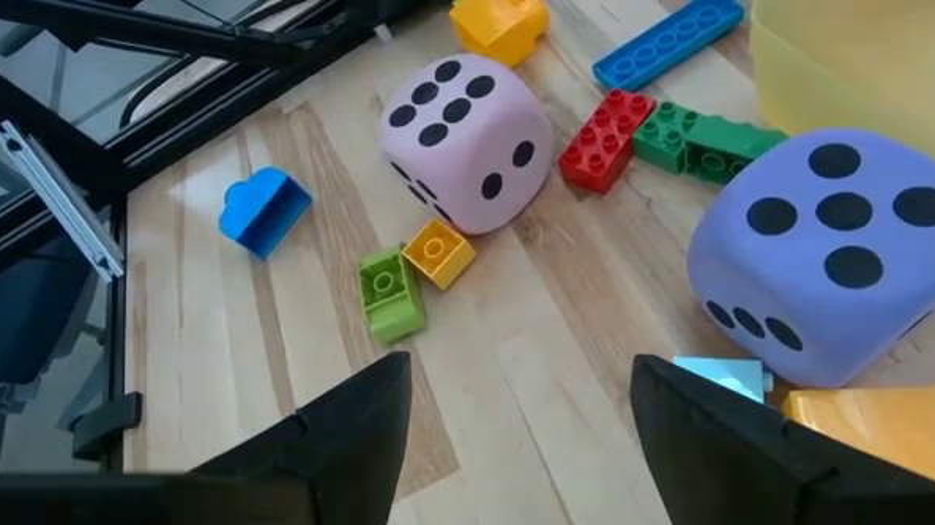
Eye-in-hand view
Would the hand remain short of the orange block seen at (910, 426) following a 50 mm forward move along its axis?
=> yes
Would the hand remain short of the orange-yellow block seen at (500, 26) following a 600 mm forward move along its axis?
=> no
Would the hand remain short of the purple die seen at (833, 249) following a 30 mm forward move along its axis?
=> yes
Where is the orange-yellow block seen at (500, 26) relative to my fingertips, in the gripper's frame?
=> right: 6 mm; up: 104 mm; forward: 327 mm
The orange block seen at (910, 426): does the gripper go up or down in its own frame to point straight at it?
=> down
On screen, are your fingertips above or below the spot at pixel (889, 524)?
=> above
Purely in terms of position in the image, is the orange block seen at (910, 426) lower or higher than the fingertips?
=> lower
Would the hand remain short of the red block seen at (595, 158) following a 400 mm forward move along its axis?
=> no
